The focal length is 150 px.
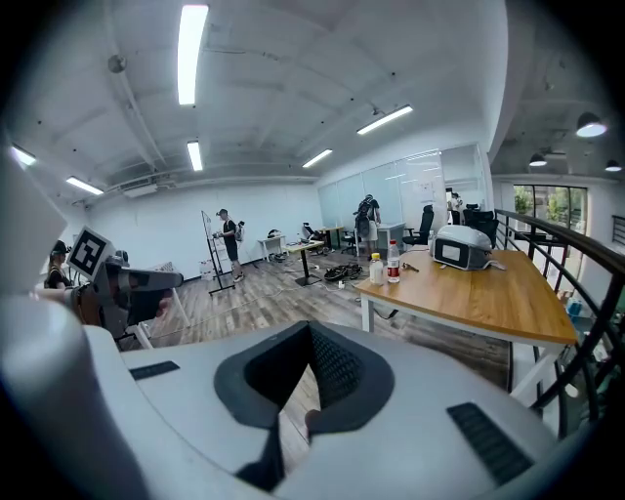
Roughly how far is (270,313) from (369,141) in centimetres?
483.2

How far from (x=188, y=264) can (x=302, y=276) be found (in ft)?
11.88

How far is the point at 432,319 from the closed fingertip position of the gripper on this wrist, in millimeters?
668

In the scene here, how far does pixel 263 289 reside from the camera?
273.0cm

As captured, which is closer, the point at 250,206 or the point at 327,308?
the point at 327,308

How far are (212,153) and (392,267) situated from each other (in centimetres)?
529.1

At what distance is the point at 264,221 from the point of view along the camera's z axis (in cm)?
491.6

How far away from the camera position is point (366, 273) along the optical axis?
8.741 feet

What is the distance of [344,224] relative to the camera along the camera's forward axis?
16.662ft

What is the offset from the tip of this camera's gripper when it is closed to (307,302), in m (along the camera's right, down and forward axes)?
(-0.060, 0.728, 1.955)

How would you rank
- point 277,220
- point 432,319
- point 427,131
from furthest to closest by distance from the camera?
point 277,220 > point 427,131 > point 432,319

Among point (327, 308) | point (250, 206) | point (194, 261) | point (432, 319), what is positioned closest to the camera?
point (432, 319)

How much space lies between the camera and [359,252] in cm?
414.2

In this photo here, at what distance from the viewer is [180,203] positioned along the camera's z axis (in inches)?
138.57

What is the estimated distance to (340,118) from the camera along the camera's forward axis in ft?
9.66

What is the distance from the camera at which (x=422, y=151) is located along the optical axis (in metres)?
2.60

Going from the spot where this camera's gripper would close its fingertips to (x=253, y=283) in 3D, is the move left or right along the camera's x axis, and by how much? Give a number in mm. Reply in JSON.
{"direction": "left", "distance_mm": 1275}

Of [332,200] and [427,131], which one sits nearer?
[427,131]

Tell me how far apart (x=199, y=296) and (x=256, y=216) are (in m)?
3.04

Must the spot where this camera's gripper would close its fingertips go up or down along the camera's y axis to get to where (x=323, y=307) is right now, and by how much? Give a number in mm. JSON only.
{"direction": "down", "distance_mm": 733}

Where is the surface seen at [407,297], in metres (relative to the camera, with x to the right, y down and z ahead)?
(0.430, 0.221, 0.578)

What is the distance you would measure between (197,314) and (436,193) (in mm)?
5297

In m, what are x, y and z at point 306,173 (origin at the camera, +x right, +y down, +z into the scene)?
(-0.218, -2.904, 5.353)

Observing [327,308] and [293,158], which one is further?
[293,158]

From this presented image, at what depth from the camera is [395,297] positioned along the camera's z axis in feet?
1.98

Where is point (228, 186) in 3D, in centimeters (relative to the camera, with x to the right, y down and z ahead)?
(-273.3, -203.6, 424.2)

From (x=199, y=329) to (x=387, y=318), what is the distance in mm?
2410
